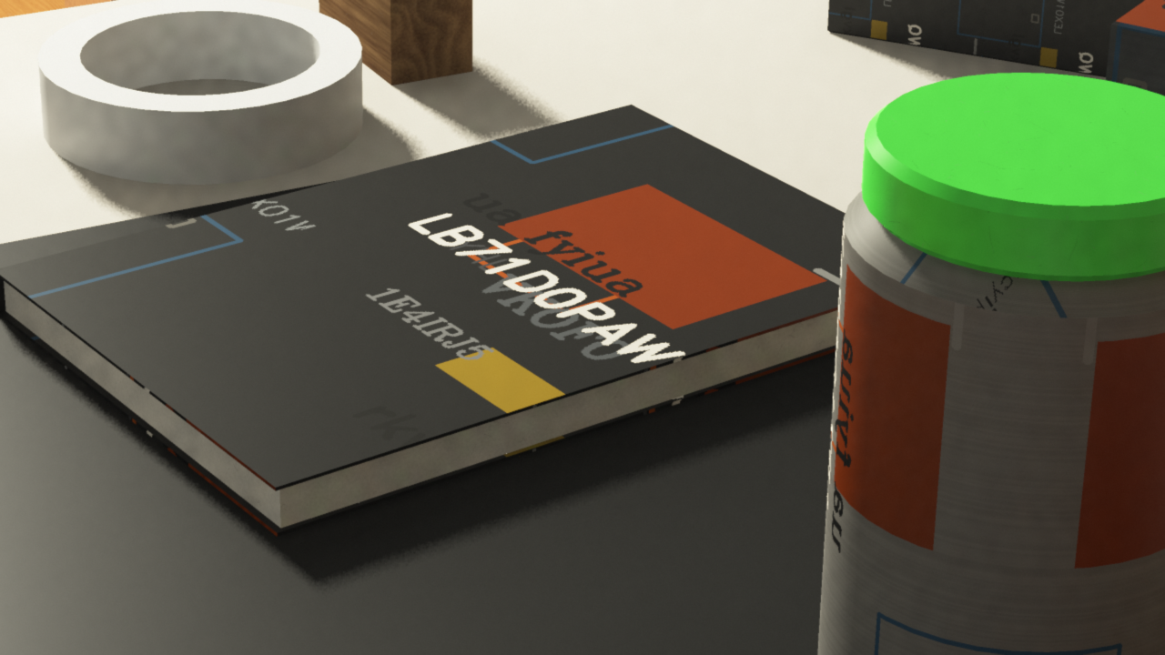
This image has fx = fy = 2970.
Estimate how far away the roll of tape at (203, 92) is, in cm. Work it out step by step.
Real size ≈ 10.0 cm
Endpoints: (40, 92), (361, 92)
Size in the image = 361 − 40 = 321 px
Distance = focal length × real size ÷ size in the image = 2970 × 10.0 ÷ 321 = 92.5 cm
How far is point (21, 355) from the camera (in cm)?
79.6
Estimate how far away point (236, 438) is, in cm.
72.7
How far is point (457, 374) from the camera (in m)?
0.760
